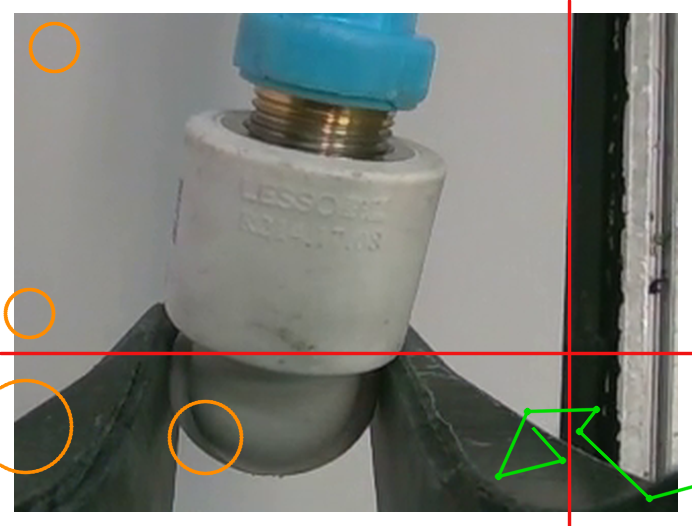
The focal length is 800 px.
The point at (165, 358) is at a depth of 12 centimetres.
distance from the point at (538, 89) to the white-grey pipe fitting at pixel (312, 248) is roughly 26 centimetres
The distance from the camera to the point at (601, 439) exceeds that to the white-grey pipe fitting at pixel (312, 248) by 23 centimetres.
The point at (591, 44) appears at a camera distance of 34 centimetres.
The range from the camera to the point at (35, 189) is 38 centimetres.
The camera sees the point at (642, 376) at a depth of 33 centimetres.
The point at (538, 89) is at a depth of 34 centimetres.
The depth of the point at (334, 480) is 35 centimetres.
